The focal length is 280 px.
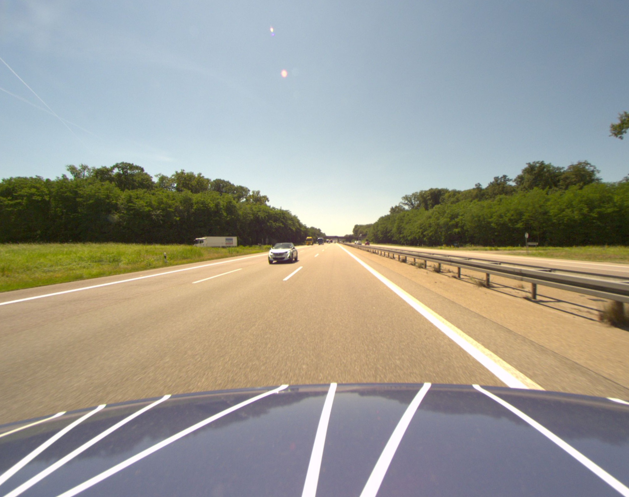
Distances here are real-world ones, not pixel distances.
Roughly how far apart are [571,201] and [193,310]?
79407 mm

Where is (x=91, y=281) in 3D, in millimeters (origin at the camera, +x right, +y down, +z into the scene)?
(-11286, 1649, 15094)

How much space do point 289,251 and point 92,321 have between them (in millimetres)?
14401

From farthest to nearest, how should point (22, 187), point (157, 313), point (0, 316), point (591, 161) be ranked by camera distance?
point (591, 161) → point (22, 187) → point (0, 316) → point (157, 313)

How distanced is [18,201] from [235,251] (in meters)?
55.2

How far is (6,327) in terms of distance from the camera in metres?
6.72

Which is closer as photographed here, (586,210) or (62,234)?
(586,210)

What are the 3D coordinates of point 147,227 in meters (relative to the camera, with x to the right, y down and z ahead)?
(-39.37, -5.03, 69.32)

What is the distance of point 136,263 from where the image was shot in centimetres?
2190

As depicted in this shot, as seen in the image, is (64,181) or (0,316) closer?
(0,316)

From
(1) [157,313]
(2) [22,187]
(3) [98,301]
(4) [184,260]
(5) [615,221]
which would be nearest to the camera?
(1) [157,313]

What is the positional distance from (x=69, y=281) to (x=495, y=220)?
8016cm

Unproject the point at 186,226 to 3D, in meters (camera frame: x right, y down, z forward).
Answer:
(-32.72, -5.70, 74.83)

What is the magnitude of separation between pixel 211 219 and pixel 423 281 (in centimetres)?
7755

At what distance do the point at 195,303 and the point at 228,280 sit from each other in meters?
4.73

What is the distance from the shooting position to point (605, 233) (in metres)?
54.8

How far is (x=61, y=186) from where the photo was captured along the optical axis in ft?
221

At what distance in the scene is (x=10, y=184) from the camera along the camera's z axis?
222ft

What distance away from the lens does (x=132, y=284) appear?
43.2 feet

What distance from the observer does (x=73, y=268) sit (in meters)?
19.2

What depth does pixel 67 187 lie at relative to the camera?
68.2m

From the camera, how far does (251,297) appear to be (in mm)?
8689

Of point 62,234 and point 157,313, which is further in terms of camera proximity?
point 62,234
